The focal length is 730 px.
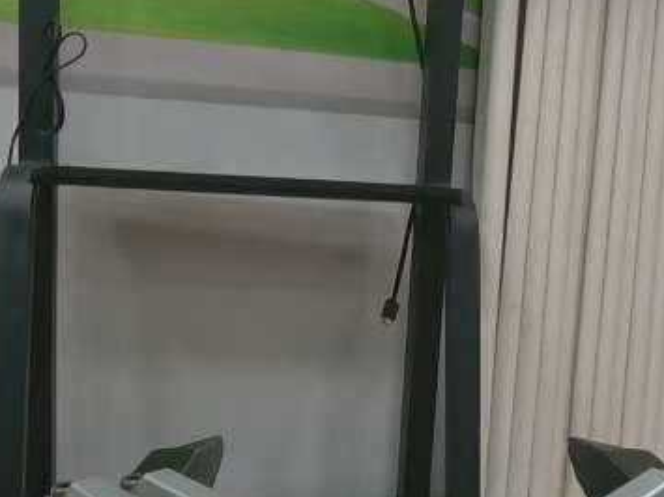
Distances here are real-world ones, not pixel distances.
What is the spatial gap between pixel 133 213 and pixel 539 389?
646mm

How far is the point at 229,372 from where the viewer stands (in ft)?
3.64

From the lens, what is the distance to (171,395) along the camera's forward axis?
109.1 centimetres

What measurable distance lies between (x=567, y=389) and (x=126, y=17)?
2.733 ft

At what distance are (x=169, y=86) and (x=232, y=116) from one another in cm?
9.7

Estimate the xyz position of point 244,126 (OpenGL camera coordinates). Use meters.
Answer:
(-0.127, 0.177, -1.080)

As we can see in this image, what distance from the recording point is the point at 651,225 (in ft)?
3.58

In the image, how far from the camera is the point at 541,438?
108.5cm

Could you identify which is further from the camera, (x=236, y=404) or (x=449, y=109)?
(x=236, y=404)

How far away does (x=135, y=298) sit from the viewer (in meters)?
1.07

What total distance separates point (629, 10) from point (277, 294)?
0.66 meters

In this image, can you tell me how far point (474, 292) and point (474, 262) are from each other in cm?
3.7

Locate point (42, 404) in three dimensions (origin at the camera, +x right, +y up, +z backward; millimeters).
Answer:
(-366, -199, -929)

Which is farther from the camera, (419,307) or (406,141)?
(406,141)

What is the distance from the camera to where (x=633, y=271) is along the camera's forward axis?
3.577ft

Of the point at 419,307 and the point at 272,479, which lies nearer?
the point at 419,307

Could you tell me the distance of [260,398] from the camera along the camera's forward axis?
1125 mm

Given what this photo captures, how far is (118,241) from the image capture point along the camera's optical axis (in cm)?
105.3

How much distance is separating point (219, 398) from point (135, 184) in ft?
1.48

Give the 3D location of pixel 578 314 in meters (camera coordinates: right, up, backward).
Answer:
(0.372, -0.101, -1.086)

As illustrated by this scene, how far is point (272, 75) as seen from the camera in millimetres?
1082
